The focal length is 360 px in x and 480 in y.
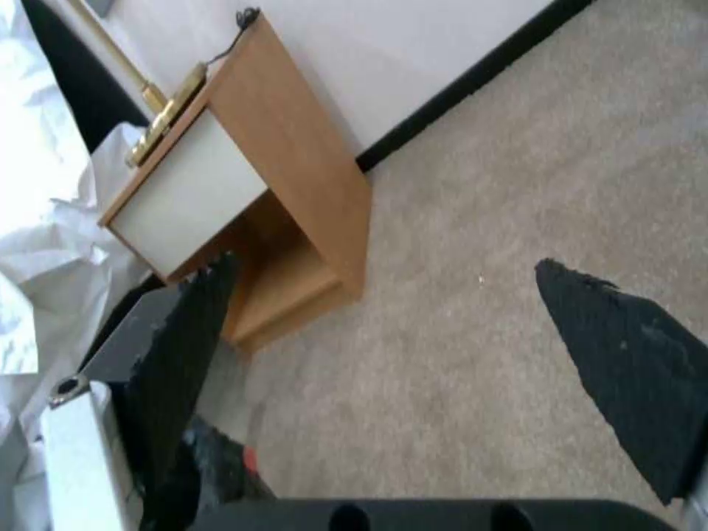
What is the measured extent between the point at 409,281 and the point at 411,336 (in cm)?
10.8

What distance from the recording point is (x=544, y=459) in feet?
1.392

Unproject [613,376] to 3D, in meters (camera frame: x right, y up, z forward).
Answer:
(0.064, -0.020, 0.087)

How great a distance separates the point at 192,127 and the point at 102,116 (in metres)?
0.599

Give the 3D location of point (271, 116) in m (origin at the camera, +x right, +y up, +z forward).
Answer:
(-0.172, 0.234, 0.738)

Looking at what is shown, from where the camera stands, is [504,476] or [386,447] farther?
[386,447]

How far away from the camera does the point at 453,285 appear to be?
0.651m

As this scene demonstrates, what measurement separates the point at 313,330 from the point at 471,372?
17.02 inches

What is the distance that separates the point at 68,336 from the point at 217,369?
0.457m

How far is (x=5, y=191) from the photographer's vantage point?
2.592 ft

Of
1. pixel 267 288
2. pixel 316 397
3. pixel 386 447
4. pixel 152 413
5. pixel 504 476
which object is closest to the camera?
pixel 152 413

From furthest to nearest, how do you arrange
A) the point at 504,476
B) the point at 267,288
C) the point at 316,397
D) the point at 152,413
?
the point at 267,288 > the point at 316,397 > the point at 504,476 > the point at 152,413

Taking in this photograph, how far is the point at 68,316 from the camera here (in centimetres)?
67.3

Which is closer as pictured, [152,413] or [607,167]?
[152,413]

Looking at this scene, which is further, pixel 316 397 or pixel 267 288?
pixel 267 288

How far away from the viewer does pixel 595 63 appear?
2.271 feet

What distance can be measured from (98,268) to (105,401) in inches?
31.58

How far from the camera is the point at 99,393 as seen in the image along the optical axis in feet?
0.228

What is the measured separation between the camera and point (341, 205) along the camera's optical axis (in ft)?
2.830

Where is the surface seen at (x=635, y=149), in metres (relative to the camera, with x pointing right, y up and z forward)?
(0.428, 0.135, 0.543)

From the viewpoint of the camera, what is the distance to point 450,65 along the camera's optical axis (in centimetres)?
90.7

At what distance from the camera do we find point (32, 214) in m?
0.784

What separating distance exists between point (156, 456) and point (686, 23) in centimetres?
85.6
